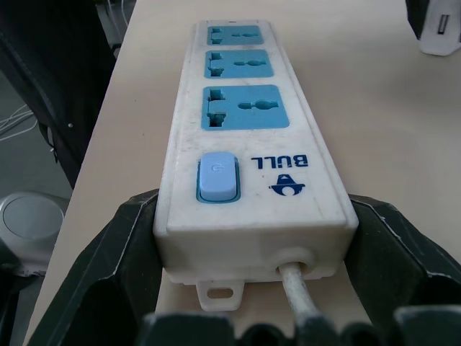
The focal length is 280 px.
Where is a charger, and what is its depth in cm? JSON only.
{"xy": [439, 32], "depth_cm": 19.1}
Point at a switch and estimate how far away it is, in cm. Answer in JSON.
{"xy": [217, 177], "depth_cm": 8.1}
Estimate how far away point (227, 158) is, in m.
0.09
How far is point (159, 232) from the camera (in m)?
0.07
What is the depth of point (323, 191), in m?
0.08
